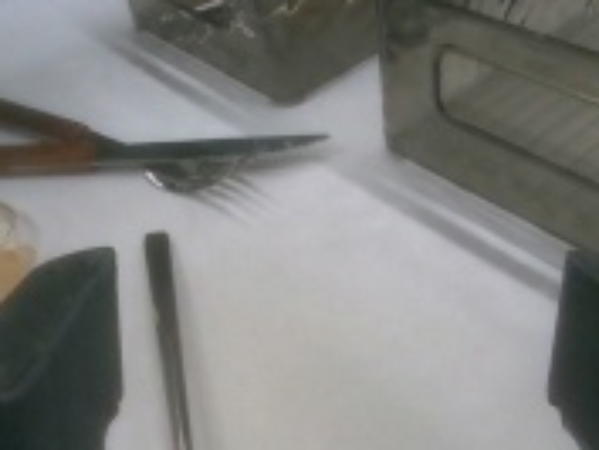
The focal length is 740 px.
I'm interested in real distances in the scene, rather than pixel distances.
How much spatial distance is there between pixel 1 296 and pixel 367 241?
5.51 inches

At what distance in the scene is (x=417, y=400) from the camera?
0.224m

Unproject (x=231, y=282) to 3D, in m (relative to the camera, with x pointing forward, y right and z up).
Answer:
(0.271, -0.025, -0.021)

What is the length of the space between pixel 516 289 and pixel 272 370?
87mm

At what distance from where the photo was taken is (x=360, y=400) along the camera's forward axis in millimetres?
226

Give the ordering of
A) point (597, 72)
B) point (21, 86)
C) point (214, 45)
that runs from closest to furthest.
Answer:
point (597, 72) < point (214, 45) < point (21, 86)

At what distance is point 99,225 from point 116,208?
1.2 centimetres

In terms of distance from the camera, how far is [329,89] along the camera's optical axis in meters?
0.363

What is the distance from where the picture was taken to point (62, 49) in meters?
0.433

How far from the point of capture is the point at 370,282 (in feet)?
0.864

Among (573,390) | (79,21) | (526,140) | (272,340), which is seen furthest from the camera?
(79,21)

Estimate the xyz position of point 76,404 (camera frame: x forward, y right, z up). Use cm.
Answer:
(8.1, -2.5, -2.0)

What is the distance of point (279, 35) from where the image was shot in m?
0.333

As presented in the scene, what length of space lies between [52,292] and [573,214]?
0.208 m

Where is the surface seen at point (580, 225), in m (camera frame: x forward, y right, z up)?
(0.254, 0.095, 0.000)

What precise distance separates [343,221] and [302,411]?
8.8cm

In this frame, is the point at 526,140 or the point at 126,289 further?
the point at 526,140

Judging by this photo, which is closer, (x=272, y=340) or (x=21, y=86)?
(x=272, y=340)

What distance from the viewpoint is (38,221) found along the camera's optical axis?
314 millimetres

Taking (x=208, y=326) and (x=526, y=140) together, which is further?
(x=526, y=140)

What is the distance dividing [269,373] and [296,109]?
0.155 metres

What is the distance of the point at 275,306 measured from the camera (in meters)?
0.260

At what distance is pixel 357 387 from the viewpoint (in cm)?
23.0
